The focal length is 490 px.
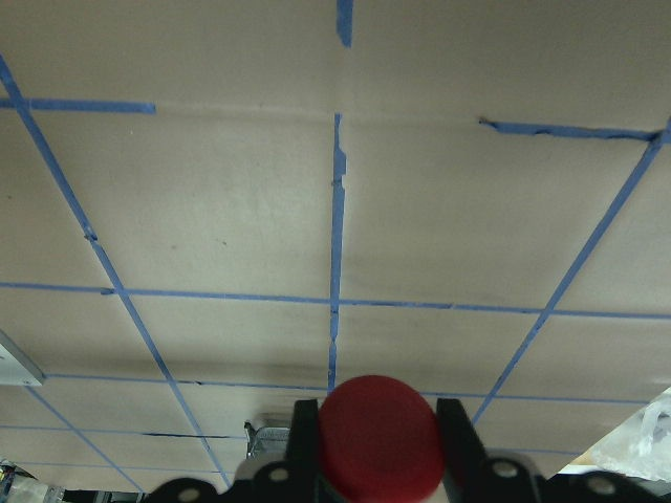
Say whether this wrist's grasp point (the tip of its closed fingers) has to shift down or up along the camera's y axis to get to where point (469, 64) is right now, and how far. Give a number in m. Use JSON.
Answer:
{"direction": "up", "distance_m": 0.183}

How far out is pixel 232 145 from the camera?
15.09 inches

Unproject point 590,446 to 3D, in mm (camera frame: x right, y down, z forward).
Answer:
(459, 352, 882)

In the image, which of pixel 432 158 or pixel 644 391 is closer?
pixel 432 158

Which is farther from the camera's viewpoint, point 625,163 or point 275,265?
point 275,265

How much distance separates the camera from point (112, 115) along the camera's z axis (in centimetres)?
36.7

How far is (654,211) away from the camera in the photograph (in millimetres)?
420

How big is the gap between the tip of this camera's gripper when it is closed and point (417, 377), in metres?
0.551

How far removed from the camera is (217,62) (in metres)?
0.329

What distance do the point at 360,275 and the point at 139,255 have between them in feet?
0.744

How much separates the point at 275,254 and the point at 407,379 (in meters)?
0.320

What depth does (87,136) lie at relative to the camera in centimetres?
38.3

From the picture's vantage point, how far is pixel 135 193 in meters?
0.429

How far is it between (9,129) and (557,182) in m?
0.439

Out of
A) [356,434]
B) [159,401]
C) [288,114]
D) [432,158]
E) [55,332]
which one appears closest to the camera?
[356,434]

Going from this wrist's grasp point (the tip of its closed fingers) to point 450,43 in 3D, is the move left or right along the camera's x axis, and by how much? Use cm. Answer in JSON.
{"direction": "right", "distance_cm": 6.0}

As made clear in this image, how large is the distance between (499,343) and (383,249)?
0.769 ft

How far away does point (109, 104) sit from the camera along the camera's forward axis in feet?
1.176

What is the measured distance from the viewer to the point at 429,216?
0.437 metres

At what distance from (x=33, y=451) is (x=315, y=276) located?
91.1 centimetres

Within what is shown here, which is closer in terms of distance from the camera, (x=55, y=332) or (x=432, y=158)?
(x=432, y=158)

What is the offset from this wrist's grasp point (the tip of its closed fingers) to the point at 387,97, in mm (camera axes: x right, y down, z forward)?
(22, -168, 185)

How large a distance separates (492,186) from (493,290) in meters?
0.154

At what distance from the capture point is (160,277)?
52.5 centimetres

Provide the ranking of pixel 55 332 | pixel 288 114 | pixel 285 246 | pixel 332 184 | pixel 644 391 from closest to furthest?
pixel 288 114
pixel 332 184
pixel 285 246
pixel 55 332
pixel 644 391

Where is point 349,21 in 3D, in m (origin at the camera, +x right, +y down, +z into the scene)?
(0.007, -0.145, 0.304)

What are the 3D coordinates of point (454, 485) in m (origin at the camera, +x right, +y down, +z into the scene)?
(0.030, 0.061, 0.127)
